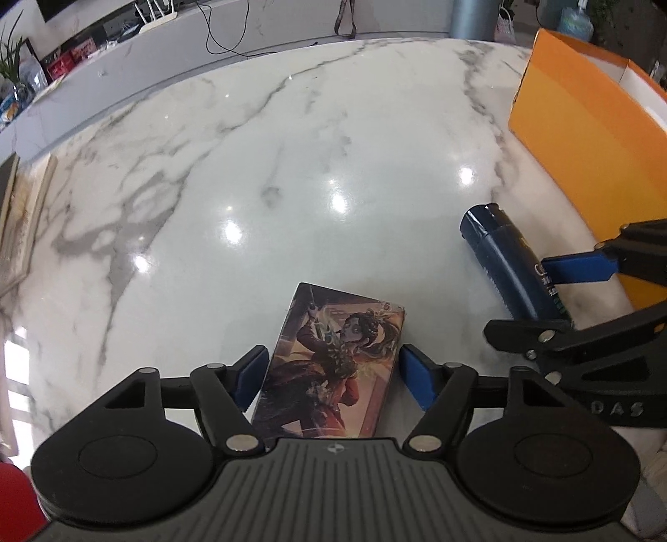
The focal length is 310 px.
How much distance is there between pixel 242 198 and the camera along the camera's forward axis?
21.7 centimetres

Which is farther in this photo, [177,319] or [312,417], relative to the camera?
[177,319]

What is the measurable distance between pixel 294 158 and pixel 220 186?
61mm

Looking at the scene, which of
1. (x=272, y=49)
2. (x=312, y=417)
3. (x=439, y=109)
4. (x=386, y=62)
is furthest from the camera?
(x=272, y=49)

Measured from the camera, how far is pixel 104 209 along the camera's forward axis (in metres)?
0.23

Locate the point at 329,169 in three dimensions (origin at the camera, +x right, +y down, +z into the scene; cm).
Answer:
(-0.4, -8.1, 22.5)

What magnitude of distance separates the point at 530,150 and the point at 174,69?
1555 millimetres

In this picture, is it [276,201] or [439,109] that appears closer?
[276,201]

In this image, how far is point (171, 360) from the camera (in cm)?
16.6

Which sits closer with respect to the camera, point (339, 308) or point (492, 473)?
point (492, 473)

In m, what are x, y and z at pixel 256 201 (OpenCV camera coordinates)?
(-0.056, -0.054, 0.215)

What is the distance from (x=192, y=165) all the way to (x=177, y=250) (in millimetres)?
88

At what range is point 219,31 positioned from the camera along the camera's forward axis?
1.01 m

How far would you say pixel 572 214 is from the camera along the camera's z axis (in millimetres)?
201

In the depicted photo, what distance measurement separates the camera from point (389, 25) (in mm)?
1194

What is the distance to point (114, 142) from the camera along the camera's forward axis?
276 mm

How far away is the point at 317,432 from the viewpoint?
121 millimetres

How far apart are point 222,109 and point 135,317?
0.22 meters

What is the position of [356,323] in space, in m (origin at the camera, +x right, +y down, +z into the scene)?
(0.010, 0.021, 0.141)

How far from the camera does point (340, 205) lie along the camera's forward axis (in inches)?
8.23

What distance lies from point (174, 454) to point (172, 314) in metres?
0.15

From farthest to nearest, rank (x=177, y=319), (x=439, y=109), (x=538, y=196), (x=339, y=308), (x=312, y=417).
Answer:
(x=439, y=109)
(x=538, y=196)
(x=177, y=319)
(x=339, y=308)
(x=312, y=417)

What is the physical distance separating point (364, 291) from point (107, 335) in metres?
0.18
